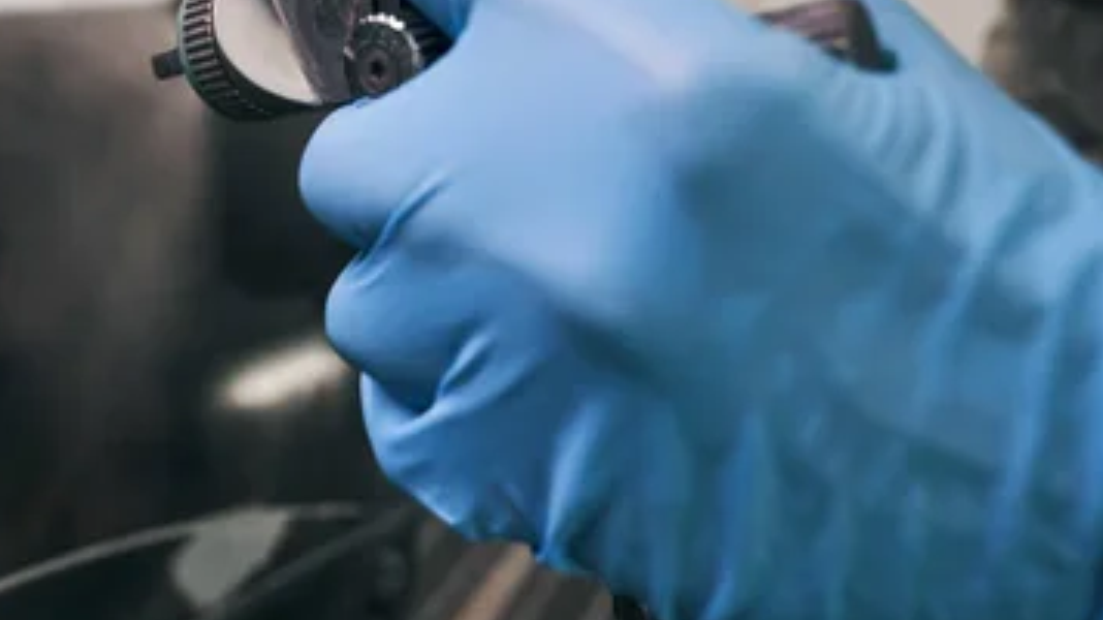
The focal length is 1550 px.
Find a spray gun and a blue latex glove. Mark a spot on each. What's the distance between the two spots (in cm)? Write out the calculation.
Spray gun: at (382, 38), depth ~ 31.6 cm
Blue latex glove: at (751, 305), depth ~ 26.0 cm
Offset in the image plane ~ 7.6 cm
Depth offset = 31.6 - 26.0 = 5.6 cm
Total distance = sqrt(offset in the image plane**2 + depth offset**2) = sqrt(7.6**2 + 5.6**2) = 9.4 cm
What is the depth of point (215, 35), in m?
0.321
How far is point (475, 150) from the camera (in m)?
0.283
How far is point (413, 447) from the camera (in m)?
0.306
